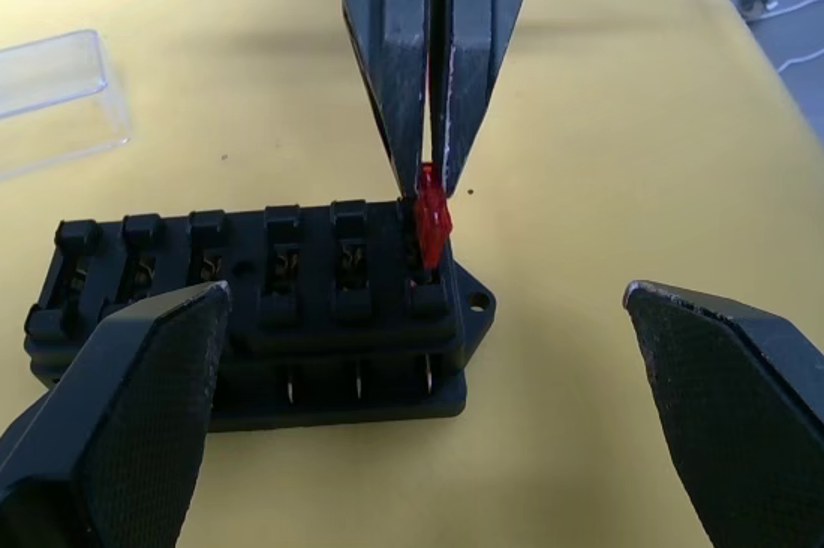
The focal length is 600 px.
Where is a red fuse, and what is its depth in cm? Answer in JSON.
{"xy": [433, 219], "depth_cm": 11.0}
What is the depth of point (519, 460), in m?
0.122
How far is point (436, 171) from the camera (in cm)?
11.2
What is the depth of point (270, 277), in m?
0.123
